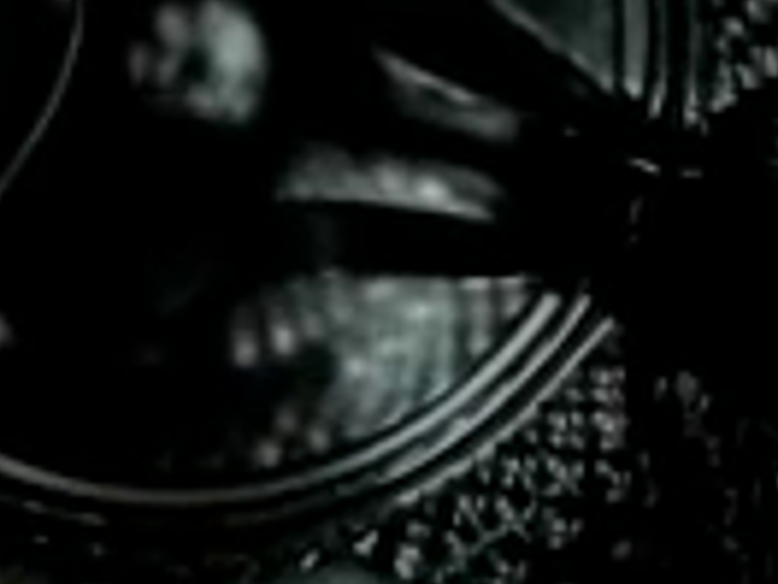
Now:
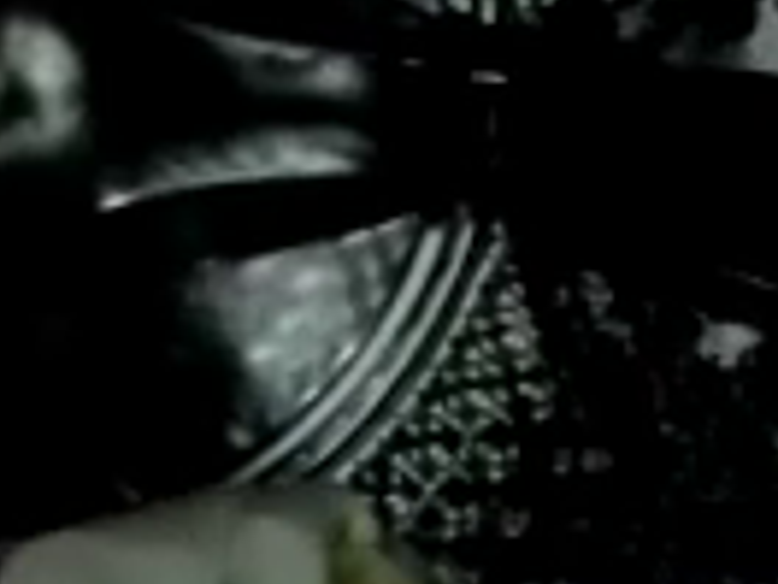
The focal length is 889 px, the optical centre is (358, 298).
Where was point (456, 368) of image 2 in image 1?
[541, 430]
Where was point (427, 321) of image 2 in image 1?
[523, 378]
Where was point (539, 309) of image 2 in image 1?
[634, 396]
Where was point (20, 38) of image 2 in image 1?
[216, 16]
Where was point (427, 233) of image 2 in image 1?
[544, 296]
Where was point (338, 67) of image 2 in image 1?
[499, 118]
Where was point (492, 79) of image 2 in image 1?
[645, 167]
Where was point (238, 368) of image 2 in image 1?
[332, 376]
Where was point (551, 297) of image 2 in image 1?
[648, 387]
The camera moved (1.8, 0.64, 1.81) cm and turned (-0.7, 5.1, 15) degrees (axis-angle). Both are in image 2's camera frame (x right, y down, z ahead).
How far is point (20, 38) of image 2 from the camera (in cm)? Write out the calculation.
In image 1: (216, 16)
Lens distortion: too large to triangulate
Depth by eye ≈ 40.0 cm
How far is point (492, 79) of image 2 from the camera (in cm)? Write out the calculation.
In image 1: (645, 167)
Lens distortion: too large to triangulate
Depth by eye ≈ 48.5 cm
